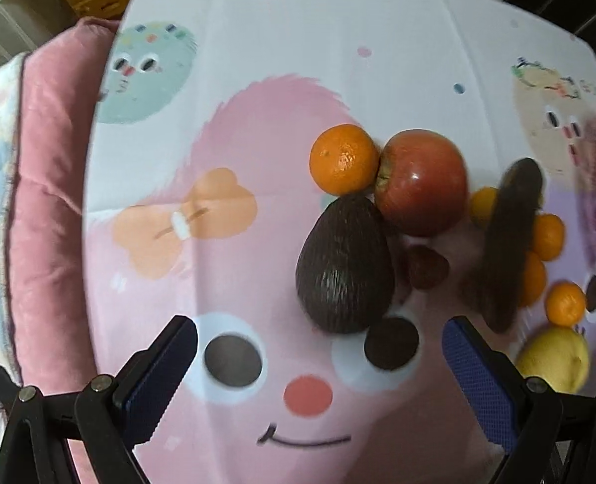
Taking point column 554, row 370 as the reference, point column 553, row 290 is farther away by 44 mm.
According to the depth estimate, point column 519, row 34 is 230 mm from the camera.
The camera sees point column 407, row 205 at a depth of 159 mm.
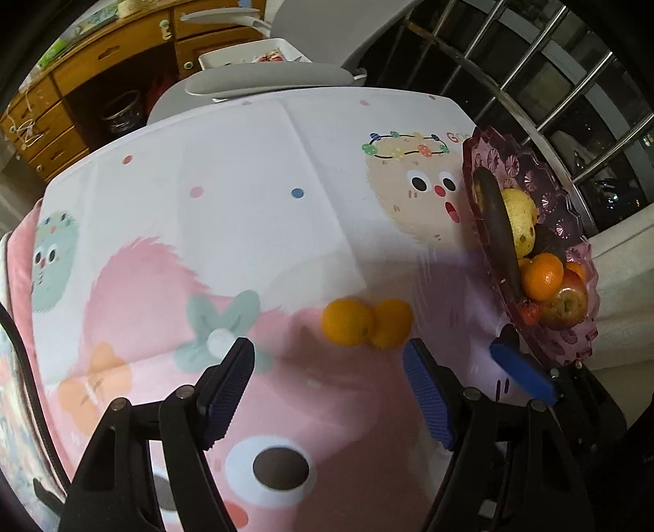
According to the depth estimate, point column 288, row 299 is 180 mm from the camera.
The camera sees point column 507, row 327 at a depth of 211 mm.
